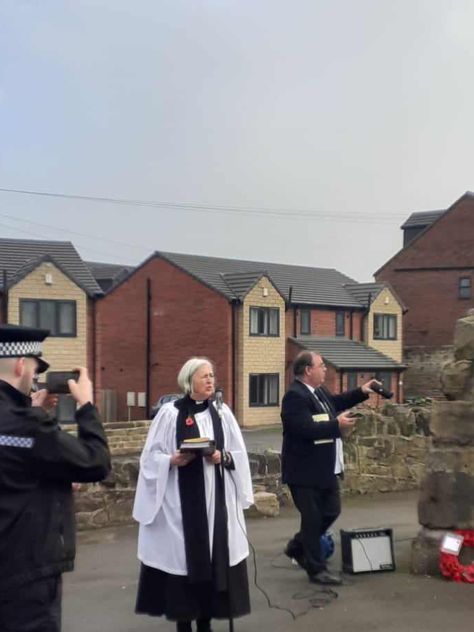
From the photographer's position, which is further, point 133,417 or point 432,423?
point 133,417

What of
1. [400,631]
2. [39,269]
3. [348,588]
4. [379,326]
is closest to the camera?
[400,631]

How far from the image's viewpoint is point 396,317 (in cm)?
4930

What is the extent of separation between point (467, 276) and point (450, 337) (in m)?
3.10

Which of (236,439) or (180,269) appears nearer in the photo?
(236,439)

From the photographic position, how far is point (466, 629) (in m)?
6.55

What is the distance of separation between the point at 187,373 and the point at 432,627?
2.37 m

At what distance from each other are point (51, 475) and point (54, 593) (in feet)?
1.46

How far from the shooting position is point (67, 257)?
44.0 m

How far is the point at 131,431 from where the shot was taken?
2190 cm

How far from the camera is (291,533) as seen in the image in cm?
1134

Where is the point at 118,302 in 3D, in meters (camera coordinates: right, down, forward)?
(-5.28, -0.56, 45.58)

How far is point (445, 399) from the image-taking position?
8.42 metres

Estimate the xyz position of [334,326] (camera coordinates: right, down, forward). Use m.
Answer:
(4.56, 0.50, 47.29)

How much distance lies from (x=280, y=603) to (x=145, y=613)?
50.5 inches

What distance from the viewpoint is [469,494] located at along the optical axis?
8108mm

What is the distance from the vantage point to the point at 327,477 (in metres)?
8.41

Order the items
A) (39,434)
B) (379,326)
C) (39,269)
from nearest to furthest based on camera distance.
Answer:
(39,434), (39,269), (379,326)

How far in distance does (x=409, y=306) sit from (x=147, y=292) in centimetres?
1475

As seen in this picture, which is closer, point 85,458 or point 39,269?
point 85,458

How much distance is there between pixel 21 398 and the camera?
3.96 metres

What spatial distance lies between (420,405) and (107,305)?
29573mm

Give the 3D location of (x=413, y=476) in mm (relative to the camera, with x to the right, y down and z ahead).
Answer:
(2695, 2448, 15249)
